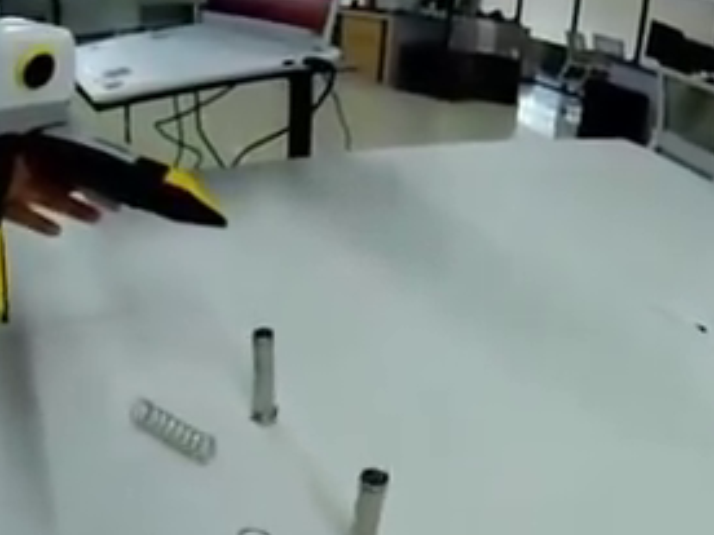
The depth of the spot at 428,425 is three hundred eight millimetres.
Measured from the camera, the farther of the spot at 270,466 and the spot at 68,290 is the spot at 68,290.
Measured from the camera, the spot at 565,50 is five thousand one hundred ninety-five millimetres away.
The spot at 697,430 is at a depth of three hundred fifteen millimetres.
Measured from the camera, the spot at 21,76 is two hundred thirty-three millimetres away.
The spot at 627,422 has a depth from the camera of three hundred nineteen millimetres.
